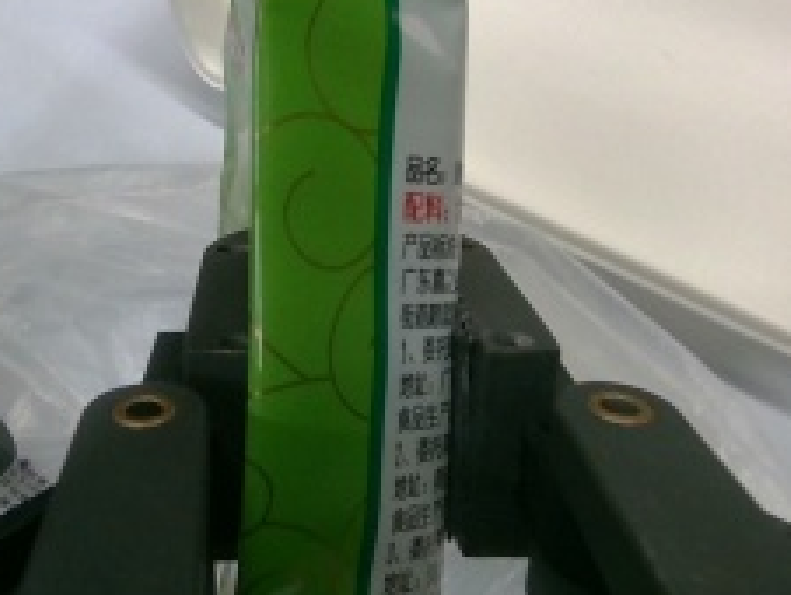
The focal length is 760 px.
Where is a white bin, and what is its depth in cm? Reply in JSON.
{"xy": [782, 75], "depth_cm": 24.9}
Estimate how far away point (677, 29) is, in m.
0.270
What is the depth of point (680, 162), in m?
0.243
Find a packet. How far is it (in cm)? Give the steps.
Location: (327, 232)
Edges: (248, 266), (455, 273)
Apparent span = √((455 − 248)² + (273 − 266)²) = 207 px
Actual span ≈ 2.0 cm
Depth = focal length × actual span / apparent span = 760 × 2.0 / 207 = 7.3 cm
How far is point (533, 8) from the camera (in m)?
0.292
